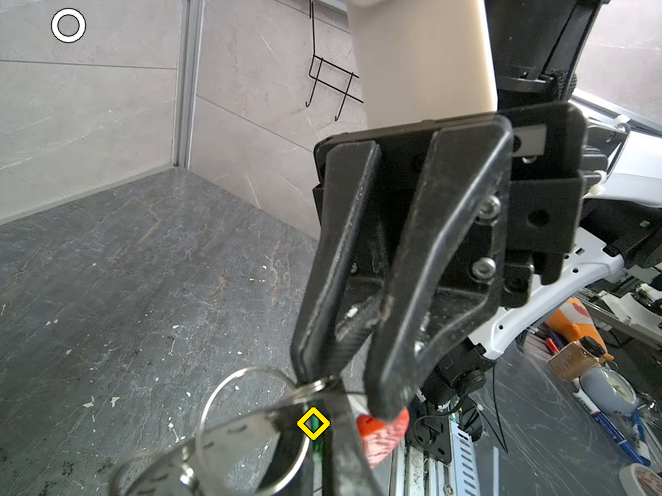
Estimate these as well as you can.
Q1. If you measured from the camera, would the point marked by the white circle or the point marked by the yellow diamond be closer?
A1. The point marked by the yellow diamond

